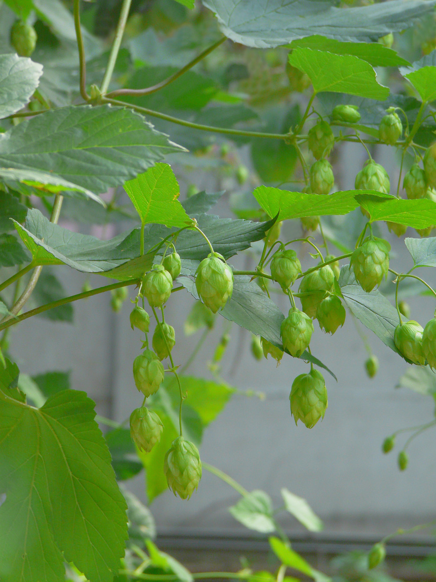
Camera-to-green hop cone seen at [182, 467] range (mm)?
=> 416mm
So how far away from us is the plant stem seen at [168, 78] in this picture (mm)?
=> 518mm
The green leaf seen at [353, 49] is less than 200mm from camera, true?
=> Nope
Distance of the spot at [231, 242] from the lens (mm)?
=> 401mm
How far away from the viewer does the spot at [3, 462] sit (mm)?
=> 436mm
